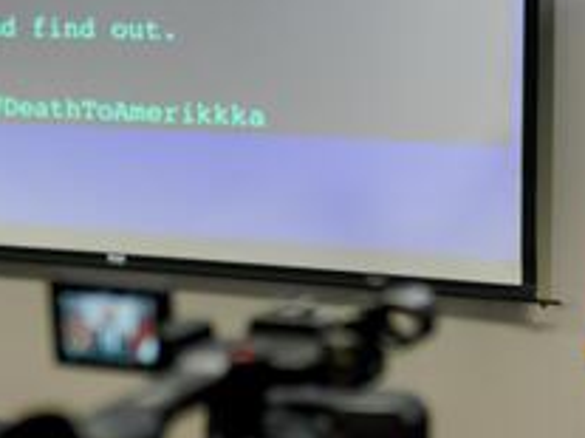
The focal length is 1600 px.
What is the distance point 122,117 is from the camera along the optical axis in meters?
4.82

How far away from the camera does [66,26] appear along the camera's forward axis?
4.88 meters

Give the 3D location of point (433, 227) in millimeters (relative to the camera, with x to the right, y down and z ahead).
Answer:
(384, 23, 4356)

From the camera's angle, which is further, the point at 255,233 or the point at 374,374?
the point at 255,233

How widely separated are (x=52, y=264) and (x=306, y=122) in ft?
3.32

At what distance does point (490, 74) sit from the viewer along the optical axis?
13.9 feet

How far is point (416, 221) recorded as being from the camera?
4.38 m

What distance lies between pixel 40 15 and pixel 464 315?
5.20 feet

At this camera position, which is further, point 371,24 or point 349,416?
point 371,24

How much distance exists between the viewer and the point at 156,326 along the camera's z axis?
3.69 feet

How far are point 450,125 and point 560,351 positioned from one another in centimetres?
68

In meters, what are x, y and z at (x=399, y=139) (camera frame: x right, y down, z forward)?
(0.29, -0.22, 4.38)

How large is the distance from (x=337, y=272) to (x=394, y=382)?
366mm

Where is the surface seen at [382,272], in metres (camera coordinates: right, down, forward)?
(0.25, 0.15, 4.46)

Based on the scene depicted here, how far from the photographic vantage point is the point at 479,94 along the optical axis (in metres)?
4.25

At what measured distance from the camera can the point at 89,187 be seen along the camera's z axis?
16.1 feet

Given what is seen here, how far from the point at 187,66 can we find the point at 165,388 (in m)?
3.71

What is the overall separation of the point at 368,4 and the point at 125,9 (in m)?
0.79

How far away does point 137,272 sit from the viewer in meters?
4.89

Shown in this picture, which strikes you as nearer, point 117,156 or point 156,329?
point 156,329

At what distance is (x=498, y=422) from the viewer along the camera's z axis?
442 centimetres
